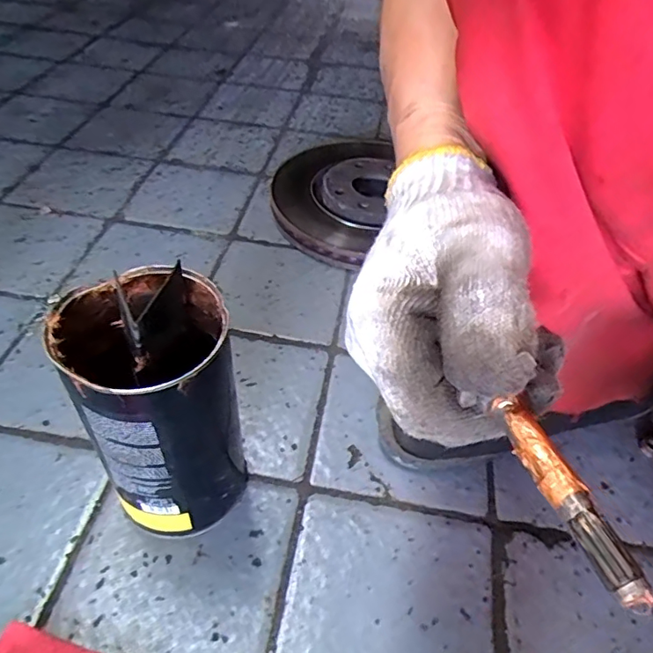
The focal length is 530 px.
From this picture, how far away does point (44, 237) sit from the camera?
64.0cm

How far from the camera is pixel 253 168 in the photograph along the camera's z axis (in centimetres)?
78.8

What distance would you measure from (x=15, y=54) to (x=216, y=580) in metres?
1.087

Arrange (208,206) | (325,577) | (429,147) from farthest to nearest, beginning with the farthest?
(208,206) → (325,577) → (429,147)

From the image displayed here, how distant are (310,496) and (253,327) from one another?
0.197m

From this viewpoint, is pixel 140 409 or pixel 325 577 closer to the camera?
pixel 140 409

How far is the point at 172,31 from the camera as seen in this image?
3.754 feet

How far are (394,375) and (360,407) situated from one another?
0.306m

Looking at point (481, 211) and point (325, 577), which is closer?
point (481, 211)

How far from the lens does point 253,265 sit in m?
0.626

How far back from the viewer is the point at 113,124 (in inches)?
33.47

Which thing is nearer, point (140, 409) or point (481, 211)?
point (481, 211)

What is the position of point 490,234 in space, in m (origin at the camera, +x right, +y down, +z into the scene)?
(0.059, -0.033, 0.192)

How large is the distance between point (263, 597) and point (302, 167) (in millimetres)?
568

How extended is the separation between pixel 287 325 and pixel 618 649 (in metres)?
0.386

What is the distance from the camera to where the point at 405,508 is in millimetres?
428

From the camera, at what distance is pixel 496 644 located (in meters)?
0.360

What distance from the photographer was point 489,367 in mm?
162

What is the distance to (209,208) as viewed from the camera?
702 mm

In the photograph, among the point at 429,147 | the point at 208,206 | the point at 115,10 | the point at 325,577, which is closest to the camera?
the point at 429,147

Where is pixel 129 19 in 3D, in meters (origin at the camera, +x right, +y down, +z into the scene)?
(-0.448, -0.698, 1.204)

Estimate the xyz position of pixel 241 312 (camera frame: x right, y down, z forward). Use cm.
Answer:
(-9.2, -1.5, 57.5)

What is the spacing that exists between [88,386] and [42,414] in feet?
0.777
